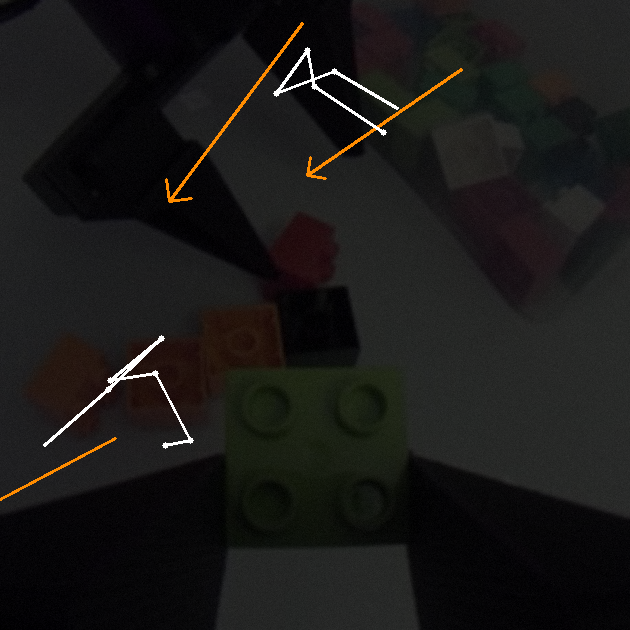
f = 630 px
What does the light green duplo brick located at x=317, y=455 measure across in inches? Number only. 1.1
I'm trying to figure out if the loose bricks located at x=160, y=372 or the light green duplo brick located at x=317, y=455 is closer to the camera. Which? light green duplo brick
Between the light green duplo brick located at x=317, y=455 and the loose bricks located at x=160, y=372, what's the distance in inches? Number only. 6.4
